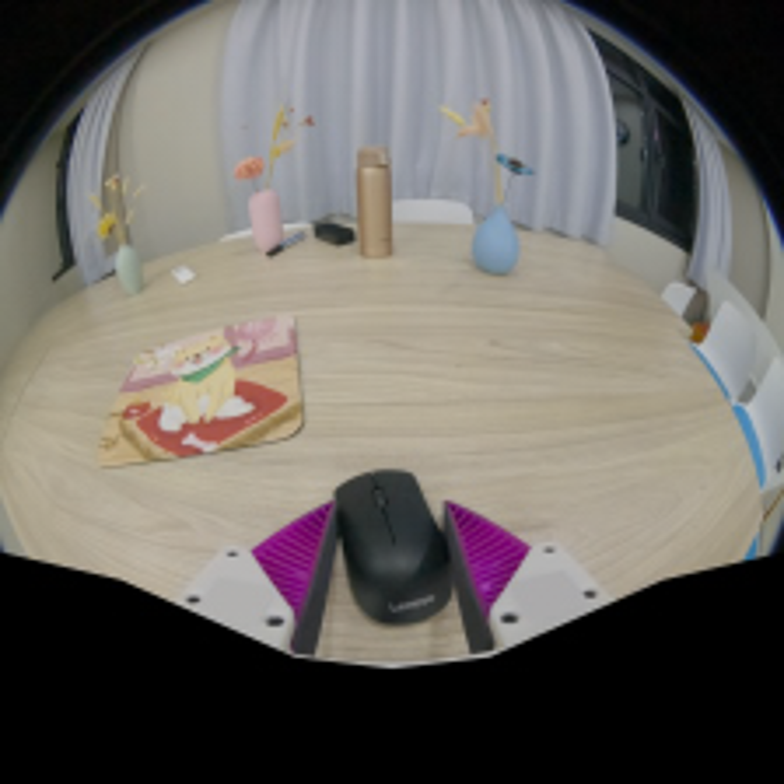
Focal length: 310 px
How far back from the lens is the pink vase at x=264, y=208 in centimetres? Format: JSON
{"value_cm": 52.3}

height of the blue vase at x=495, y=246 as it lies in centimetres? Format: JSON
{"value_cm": 11.0}

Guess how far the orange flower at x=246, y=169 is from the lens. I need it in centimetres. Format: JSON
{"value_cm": 43.7}

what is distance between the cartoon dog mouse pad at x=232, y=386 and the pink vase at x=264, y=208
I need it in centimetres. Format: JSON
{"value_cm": 46.3}

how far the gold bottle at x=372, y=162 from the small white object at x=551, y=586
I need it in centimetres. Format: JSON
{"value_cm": 56.7}

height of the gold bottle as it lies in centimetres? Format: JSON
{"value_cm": 20.3}

